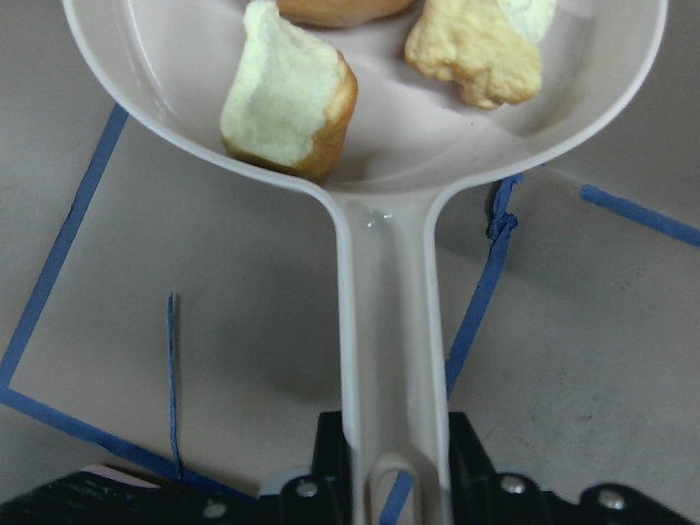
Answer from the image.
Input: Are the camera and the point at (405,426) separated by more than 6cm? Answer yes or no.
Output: Yes.
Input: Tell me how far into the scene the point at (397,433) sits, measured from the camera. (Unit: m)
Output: 0.139
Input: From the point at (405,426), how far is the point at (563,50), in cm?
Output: 17.1
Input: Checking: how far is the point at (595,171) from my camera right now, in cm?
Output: 29.7
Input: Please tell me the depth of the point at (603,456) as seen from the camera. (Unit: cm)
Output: 28.8
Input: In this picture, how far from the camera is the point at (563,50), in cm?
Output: 21.4
